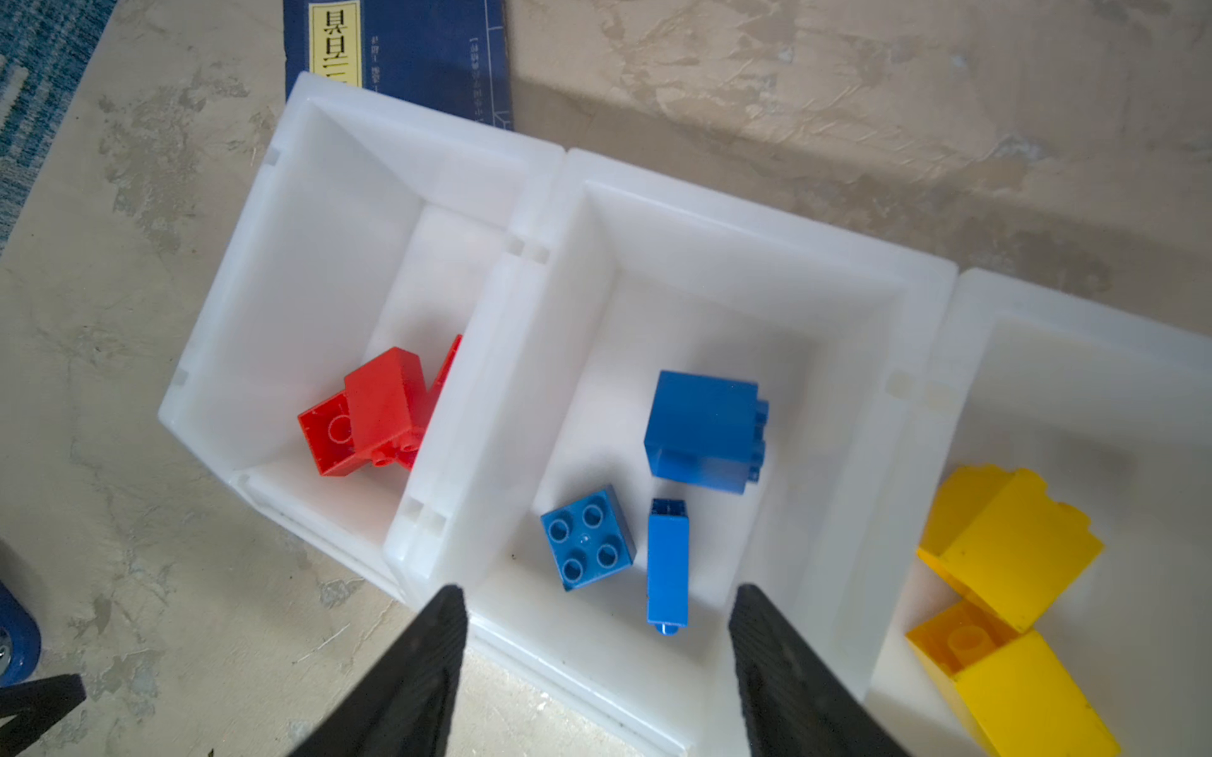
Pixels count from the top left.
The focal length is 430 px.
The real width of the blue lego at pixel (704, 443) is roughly 4.4 cm.
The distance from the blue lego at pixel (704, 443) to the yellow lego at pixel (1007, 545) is 10.3 cm.
